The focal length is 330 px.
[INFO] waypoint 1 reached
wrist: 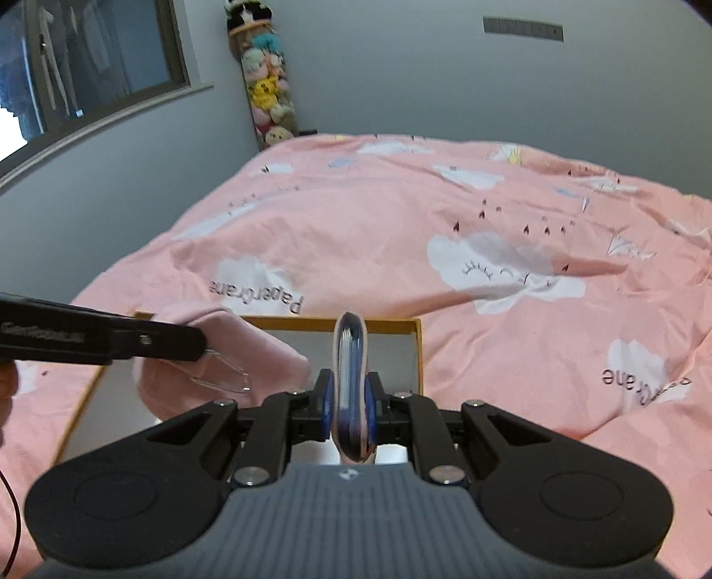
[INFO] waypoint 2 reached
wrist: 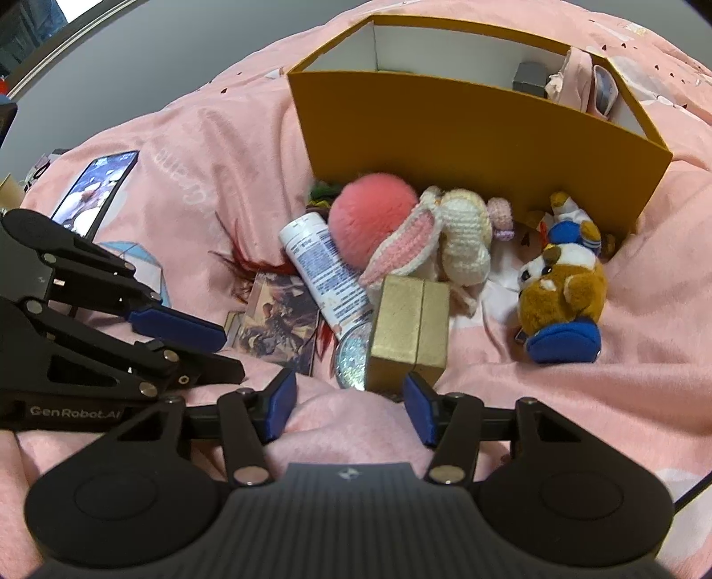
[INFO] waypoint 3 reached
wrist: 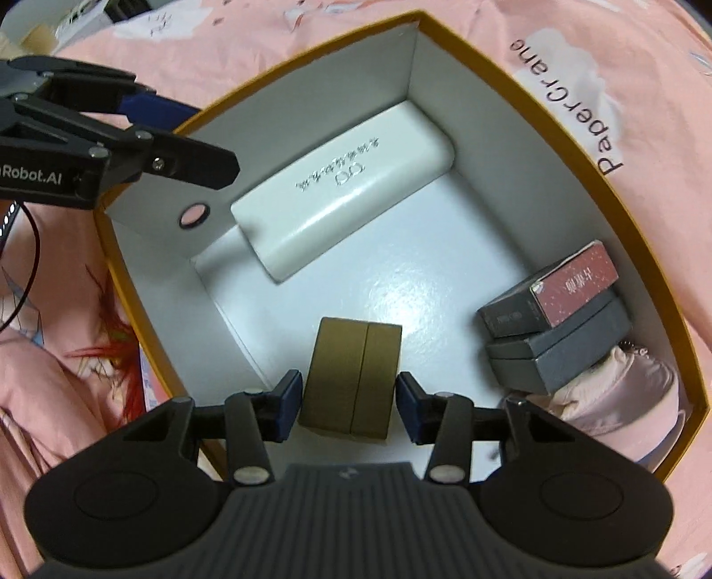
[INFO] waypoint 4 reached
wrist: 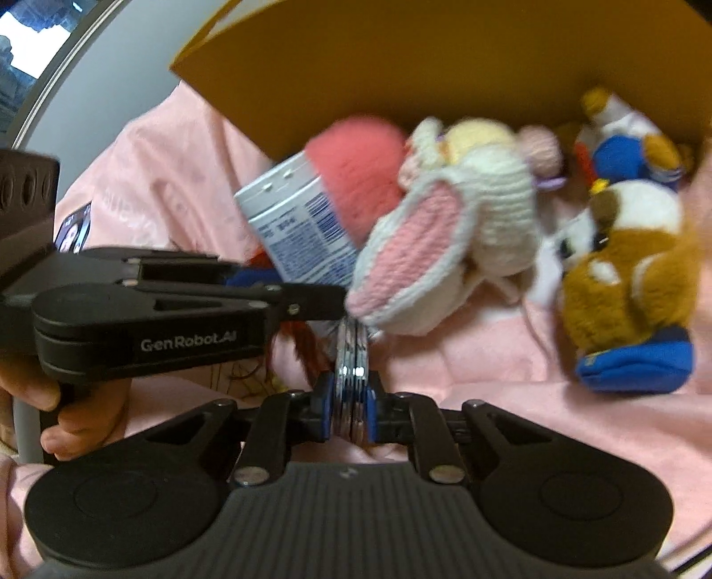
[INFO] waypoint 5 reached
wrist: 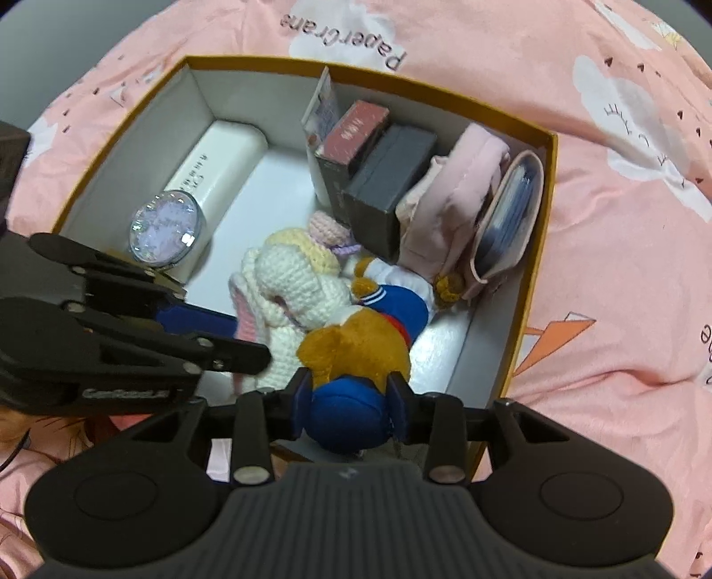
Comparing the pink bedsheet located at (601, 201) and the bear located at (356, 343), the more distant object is the pink bedsheet.
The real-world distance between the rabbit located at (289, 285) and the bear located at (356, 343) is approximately 54 mm.
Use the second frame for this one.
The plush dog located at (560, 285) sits 167 mm from the camera.
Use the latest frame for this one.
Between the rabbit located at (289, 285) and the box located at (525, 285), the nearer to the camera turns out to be the box.
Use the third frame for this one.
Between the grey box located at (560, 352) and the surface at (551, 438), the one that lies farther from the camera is the grey box located at (560, 352).
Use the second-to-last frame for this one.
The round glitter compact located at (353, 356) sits 141 mm from the camera.
